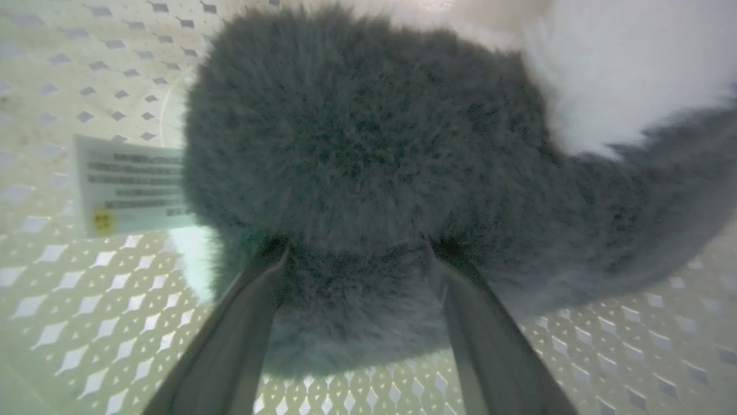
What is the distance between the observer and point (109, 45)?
122 mm

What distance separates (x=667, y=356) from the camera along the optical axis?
0.104 m

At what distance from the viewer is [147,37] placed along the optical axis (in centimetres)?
13.3

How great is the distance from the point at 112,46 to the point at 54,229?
0.085 meters

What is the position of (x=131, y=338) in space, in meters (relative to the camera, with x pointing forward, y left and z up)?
(0.117, 0.100, -0.059)

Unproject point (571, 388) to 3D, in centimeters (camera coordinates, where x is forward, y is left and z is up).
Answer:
(11.7, -9.1, -8.1)

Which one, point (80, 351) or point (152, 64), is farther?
point (152, 64)

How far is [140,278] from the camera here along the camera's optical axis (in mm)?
131

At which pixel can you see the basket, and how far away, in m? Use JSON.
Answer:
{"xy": [87, 323], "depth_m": 0.108}

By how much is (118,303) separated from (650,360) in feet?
0.742

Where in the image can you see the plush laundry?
[368, 144]

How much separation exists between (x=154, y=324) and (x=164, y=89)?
0.131 meters

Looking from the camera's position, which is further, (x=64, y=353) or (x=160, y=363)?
(x=160, y=363)

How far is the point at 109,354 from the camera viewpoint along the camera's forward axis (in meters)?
0.109

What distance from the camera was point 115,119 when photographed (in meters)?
0.144

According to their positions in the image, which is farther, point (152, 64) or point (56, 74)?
point (152, 64)

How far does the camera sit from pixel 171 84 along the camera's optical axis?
0.545ft

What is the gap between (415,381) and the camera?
143 mm

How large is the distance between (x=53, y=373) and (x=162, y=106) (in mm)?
141
